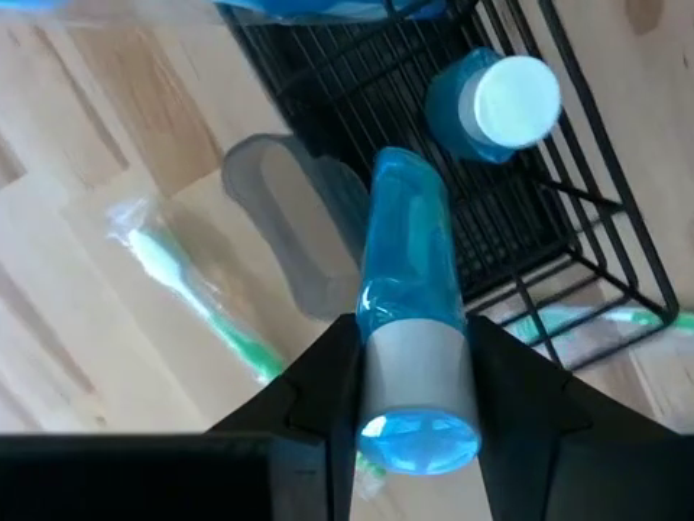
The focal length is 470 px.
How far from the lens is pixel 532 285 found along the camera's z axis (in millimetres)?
230

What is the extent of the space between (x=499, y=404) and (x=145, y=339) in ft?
0.711

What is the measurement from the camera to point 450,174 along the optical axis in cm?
21.4

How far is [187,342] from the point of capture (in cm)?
24.8

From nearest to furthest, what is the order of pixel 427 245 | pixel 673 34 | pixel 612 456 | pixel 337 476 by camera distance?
pixel 612 456 → pixel 337 476 → pixel 427 245 → pixel 673 34

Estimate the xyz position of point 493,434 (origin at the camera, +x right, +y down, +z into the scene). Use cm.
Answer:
(2.5, 3.0, 7.9)

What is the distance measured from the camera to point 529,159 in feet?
0.704

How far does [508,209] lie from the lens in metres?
0.217

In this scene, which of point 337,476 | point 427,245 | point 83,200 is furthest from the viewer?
point 83,200

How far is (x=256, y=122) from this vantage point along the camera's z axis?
0.217 meters

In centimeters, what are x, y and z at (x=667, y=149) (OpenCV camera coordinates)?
(14.9, -5.1, 21.0)

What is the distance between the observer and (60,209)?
0.233 m

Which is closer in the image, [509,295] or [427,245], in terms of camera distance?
[427,245]

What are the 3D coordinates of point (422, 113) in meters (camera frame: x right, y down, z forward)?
(0.035, -0.066, 0.211)

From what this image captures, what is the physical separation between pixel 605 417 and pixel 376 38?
7.37 inches

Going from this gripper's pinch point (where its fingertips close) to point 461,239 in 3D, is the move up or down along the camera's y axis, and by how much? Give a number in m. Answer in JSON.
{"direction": "up", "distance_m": 0.030}

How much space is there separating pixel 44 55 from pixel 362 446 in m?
0.230

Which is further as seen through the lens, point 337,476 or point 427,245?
point 427,245

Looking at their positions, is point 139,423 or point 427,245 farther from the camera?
point 139,423

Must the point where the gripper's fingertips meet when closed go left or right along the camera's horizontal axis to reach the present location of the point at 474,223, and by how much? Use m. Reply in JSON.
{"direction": "right", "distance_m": 0.046}

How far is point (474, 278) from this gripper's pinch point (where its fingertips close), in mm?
127

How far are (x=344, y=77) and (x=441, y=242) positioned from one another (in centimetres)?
12.9

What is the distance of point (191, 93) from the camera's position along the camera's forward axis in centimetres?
21.6

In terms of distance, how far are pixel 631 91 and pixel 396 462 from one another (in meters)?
0.204

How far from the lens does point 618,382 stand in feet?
0.789

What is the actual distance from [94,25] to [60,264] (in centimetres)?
11.5

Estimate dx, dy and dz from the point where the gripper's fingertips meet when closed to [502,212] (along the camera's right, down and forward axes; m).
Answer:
(0.059, -0.043, 0.108)
